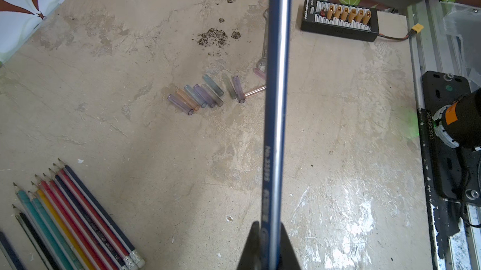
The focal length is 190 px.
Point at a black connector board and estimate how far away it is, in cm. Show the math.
Location: (328, 18)
Opposite edges: (302, 14), (377, 25)
Size in the image = sqrt((377 - 302)**2 + (25 - 14)**2) = 76 px
Actual size ~ 14.2 cm
Distance from the camera = focal length * actual size / size in the image = 190 * 14.2 / 76 = 35.5 cm
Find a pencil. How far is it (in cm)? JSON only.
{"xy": [135, 255], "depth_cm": 21.9}
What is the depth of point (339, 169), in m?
0.267
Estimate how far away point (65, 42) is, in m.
0.349
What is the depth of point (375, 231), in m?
0.238
